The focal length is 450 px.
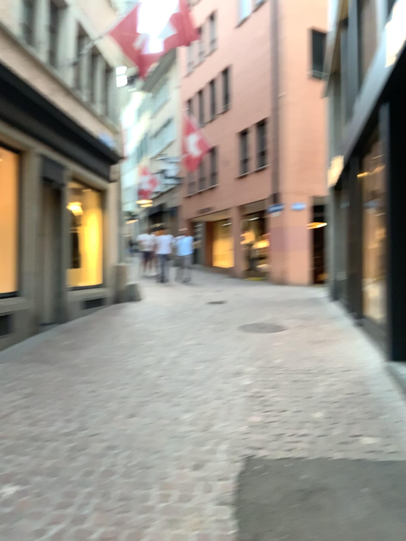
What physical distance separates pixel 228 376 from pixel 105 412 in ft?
4.50

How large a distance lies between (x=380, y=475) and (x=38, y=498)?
186 cm

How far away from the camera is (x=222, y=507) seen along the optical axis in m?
2.25

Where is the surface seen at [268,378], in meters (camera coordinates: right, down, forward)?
(0.64, 1.09, 4.37)

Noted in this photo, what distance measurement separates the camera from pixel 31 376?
4508mm

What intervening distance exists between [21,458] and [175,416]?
1.12m

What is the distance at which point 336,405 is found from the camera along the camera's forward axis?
3.60 metres

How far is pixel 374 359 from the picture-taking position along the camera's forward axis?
4.80 metres

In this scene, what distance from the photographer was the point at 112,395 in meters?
3.95

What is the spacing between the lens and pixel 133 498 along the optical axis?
7.67 ft

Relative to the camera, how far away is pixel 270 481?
97.9 inches

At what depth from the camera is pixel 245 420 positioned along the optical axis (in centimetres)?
335

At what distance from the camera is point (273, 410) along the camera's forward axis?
3.55m

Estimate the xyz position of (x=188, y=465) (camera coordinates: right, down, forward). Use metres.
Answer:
(-0.08, 1.18, 2.68)

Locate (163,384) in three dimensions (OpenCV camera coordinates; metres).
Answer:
(-0.37, 1.12, 4.24)
